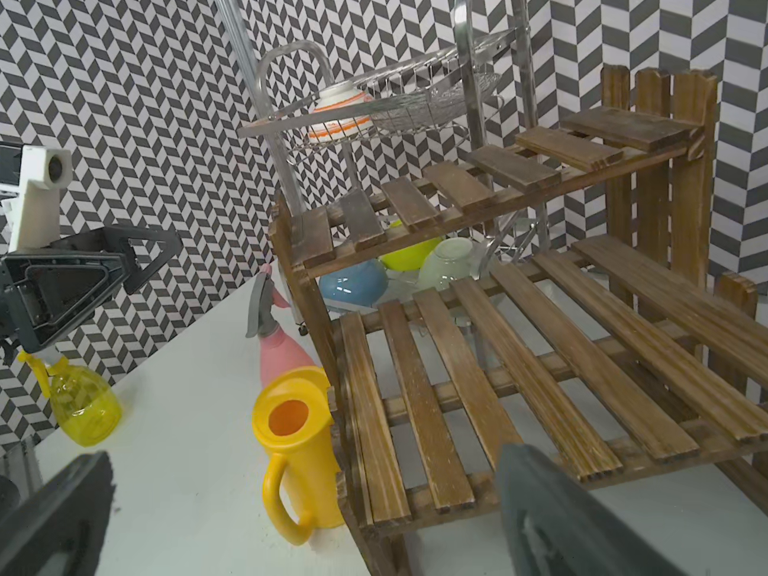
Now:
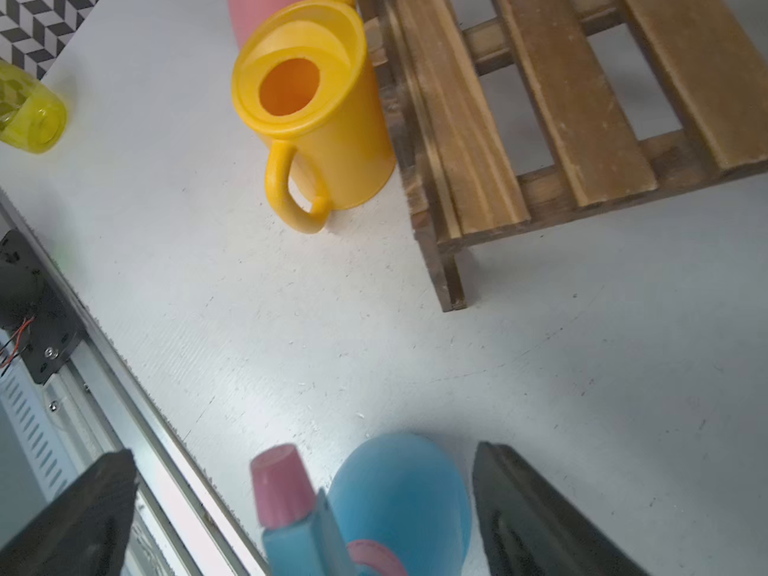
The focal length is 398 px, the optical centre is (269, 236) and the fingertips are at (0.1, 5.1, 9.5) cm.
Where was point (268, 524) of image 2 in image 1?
out of view
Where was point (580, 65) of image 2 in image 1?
[438, 426]
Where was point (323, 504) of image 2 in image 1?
out of view
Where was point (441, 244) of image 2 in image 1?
[362, 529]
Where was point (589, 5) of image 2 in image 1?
[446, 395]
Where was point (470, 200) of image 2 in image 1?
[379, 500]
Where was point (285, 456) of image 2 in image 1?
out of view
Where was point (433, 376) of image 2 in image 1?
out of view
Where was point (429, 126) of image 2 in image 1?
[360, 451]
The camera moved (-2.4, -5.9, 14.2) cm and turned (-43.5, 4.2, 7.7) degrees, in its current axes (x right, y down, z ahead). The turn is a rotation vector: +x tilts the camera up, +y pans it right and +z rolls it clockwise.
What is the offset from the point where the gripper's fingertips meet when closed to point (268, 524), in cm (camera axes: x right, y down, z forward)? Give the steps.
In image 1: out of view, so can't triangulate
Estimated depth ≈ 9.7 cm
Right of the camera ≈ -0.1 cm
Down from the camera ≈ 6.6 cm
From the fingertips = (right, down, depth) − fingertips = (-0.1, 6.6, 9.7) − (0.1, 5.1, 9.5) = (-0.2, 1.5, 0.2) cm
Between the fingers? maybe
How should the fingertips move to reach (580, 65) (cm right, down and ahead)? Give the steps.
In image 1: (438, 426)
Lens distortion: small
With the camera's turn undone = (438, 426) rotated by (43.5, -4.2, -7.7) degrees = (401, 85)
Shift in x = 401 − 580 = -179 px
Pixels from centre = 401 − 269 = 132 px
Depth = (focal length × move right − pixels from centre × move ahead) / shift = (398 × (-2.4) − 132 × 14.2) / (-179) = (-955.2 − 1874.4) / (-179) = -2829.6 / (-179) = 15.8 cm
Right of the camera ≈ 12.3 cm
Down from the camera ≈ -6.4 cm
From the fingertips = (right, down, depth) − fingertips = (12.3, -6.4, 15.8) − (0.1, 5.1, 9.5) = (12.2, -11.5, 6.3) cm
Between the fingers? no
